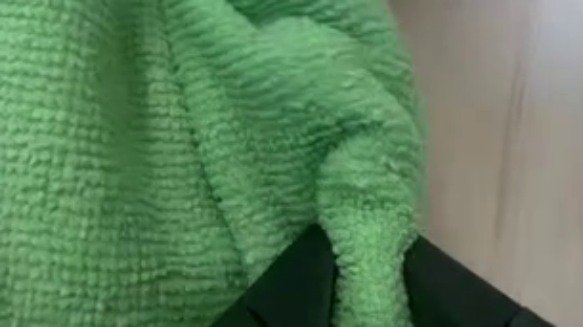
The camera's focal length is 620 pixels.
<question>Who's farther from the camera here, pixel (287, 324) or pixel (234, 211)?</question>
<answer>pixel (234, 211)</answer>
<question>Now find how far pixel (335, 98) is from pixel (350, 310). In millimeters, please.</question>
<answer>32 mm</answer>
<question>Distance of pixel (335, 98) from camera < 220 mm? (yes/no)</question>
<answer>yes</answer>
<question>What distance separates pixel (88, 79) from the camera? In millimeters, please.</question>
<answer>91 mm</answer>
